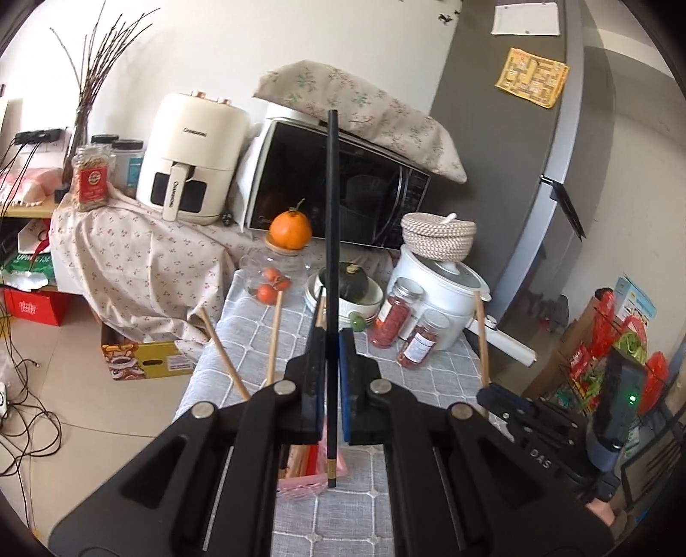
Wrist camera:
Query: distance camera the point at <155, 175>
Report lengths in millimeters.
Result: The camera is separated from the point at <155, 175> by 455 mm.
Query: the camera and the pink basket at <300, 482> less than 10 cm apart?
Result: No.
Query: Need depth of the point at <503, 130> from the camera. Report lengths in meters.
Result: Looking through the camera, the point at <503, 130> is about 0.60 m away.
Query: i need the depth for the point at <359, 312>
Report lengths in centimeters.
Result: In camera coordinates, the point at <359, 312> has a depth of 51 cm.
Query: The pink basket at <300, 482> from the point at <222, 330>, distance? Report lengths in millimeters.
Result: Measured point to point, the pink basket at <300, 482> and the point at <222, 330> are 323 mm apart.
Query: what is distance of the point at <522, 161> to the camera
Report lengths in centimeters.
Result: Relative to the camera, the point at <522, 161> sits at a depth of 56 cm.
